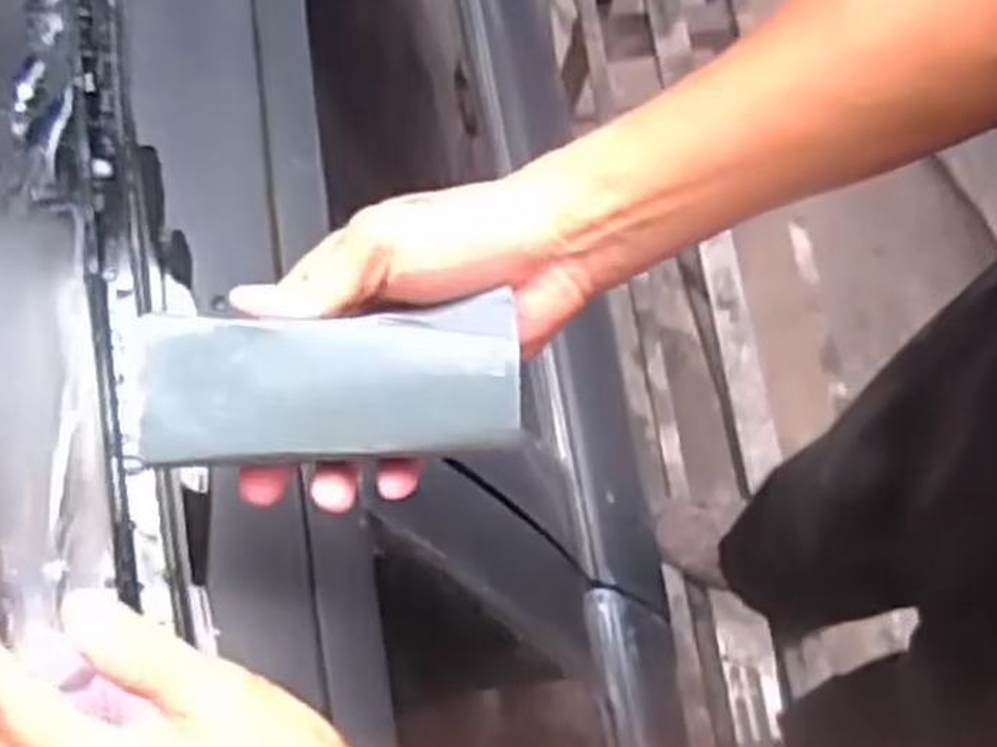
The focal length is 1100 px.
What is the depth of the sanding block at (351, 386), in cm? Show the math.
Opposite edges: (132, 394), (522, 364)
Actual span ≈ 14.6 cm
Span in the image = √((522 - 132)² + (394 - 364)²) = 391 px
Distance from the camera = focal length × actual span / span in the image = 1100 × 14.6 / 391 = 41.1 cm
